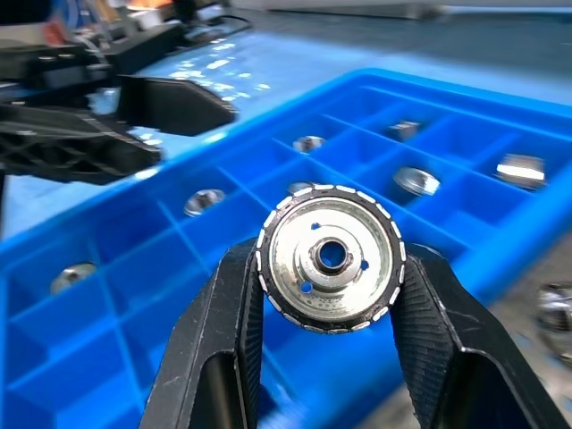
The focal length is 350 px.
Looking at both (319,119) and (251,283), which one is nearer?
(251,283)

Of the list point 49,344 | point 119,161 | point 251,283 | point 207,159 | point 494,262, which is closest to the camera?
point 251,283

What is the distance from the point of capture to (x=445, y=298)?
0.228 ft

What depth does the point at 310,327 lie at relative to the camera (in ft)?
0.264

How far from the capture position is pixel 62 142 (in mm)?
114

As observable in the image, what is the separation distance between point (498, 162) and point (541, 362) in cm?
12.6

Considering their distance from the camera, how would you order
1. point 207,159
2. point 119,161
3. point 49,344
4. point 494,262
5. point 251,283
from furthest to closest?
1. point 207,159
2. point 49,344
3. point 494,262
4. point 119,161
5. point 251,283

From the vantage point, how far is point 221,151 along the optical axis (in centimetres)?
28.3

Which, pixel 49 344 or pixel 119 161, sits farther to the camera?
pixel 49 344

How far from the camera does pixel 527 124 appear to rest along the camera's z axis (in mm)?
228

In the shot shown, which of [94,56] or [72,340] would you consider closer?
[94,56]

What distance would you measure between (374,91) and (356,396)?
280 mm

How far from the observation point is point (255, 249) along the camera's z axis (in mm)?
88

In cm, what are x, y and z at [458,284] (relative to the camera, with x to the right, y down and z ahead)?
(3.7, 1.4, 7.3)

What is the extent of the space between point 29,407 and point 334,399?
158mm

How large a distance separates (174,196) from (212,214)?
0.166 feet

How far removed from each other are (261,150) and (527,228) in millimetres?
202

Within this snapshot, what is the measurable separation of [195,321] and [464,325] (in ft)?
0.165

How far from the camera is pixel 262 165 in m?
0.302

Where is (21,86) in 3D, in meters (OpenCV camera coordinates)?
(-0.106, -0.053, 0.140)

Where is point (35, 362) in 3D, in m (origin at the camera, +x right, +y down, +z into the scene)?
(-0.140, 0.082, 0.196)

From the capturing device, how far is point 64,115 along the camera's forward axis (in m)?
0.117

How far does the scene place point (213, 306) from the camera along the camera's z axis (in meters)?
0.070
